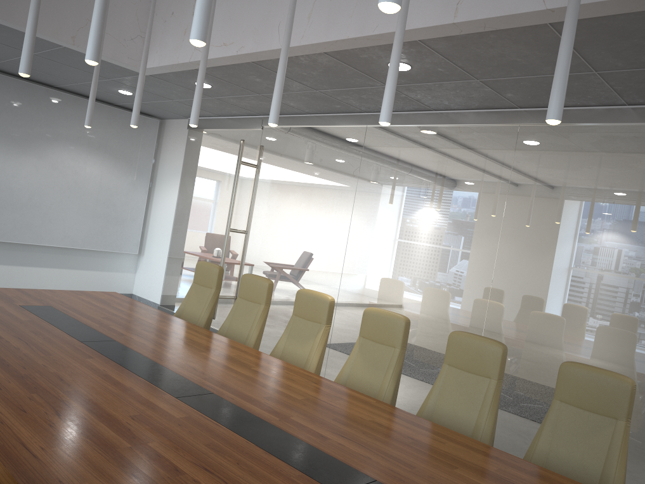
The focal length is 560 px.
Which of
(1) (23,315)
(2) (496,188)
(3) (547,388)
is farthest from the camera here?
(2) (496,188)

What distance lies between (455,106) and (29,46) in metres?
4.11

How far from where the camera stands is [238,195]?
28.4ft

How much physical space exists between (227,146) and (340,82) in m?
3.56

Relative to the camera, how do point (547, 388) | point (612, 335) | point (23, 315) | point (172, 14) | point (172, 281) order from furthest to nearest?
1. point (172, 281)
2. point (172, 14)
3. point (547, 388)
4. point (612, 335)
5. point (23, 315)

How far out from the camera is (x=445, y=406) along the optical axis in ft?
12.9

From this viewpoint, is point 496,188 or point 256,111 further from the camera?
point 256,111

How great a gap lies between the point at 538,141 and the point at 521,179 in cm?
40

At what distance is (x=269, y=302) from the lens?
545 cm

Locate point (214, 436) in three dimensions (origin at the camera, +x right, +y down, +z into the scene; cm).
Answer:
(-51, 92, 267)

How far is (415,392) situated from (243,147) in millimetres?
4398

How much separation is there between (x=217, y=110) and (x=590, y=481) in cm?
705

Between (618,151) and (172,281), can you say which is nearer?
(618,151)

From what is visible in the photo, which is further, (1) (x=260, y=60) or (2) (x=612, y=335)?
(1) (x=260, y=60)

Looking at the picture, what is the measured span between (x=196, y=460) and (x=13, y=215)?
7702 millimetres

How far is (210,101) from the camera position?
8.03 metres

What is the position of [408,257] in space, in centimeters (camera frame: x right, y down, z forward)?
(99, 17, 647)

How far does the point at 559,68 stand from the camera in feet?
8.65

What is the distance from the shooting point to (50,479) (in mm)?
2031

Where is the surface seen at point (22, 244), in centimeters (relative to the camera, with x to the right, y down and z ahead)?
(-481, 4, 902)

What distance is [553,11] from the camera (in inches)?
135

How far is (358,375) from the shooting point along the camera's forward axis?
446cm

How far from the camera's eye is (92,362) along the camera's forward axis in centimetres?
352
